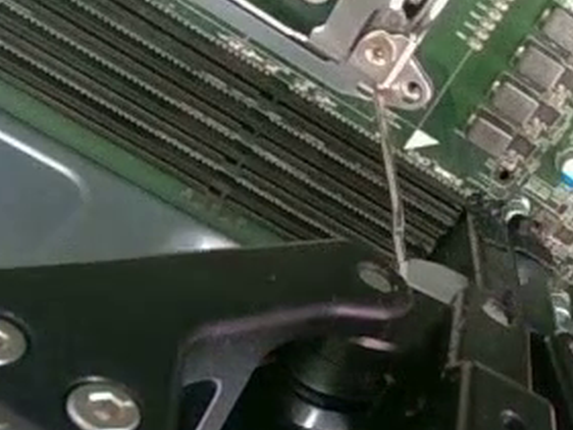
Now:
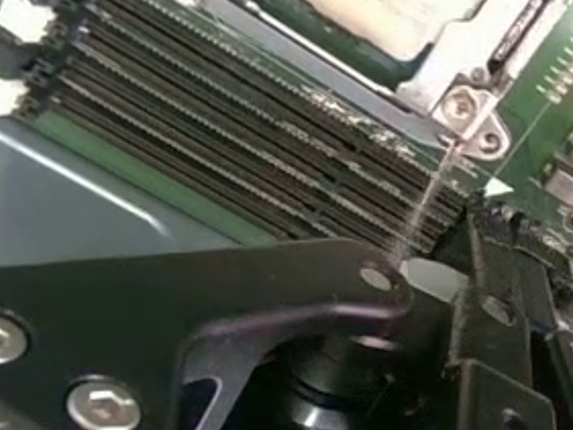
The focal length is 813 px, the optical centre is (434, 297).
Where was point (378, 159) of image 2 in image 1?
[298, 110]
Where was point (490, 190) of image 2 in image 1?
[414, 142]
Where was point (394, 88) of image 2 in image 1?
[308, 33]
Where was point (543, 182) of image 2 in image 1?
[467, 132]
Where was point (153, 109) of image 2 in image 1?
[67, 57]
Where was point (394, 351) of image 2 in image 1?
on the gripper
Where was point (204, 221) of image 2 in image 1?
[122, 174]
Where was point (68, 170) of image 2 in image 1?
out of view
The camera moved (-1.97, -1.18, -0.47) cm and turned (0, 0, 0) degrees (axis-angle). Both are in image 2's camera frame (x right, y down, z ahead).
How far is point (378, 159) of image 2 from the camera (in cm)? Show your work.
Match in image 1: (298, 110)
Lens distortion: small
Without the rotation = (298, 110) rotated by (0, 0, 0) degrees = (298, 110)
Shift in x = 298 − 378 = -80 px
Pixels from centre = 298 − 434 = -136 px
Depth = (focal length × move right − pixels from centre × move ahead) / shift = (813 × (-1.97) − (-136) × (-0.47)) / (-80) = (-1601.61 − 63.92) / (-80) = -1665.53 / (-80) = 20.8 cm
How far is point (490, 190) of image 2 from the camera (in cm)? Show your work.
Match in image 1: (414, 142)
Lens distortion: small
Without the rotation = (414, 142) rotated by (0, 0, 0) degrees = (414, 142)
Shift in x = 414 − 490 = -76 px
Pixels from centre = 414 − 434 = -20 px
Depth = (focal length × move right − pixels from centre × move ahead) / shift = (813 × (-1.97) − (-20) × (-0.47)) / (-76) = (-1601.61 − 9.4) / (-76) = -1611.01 / (-76) = 21.2 cm
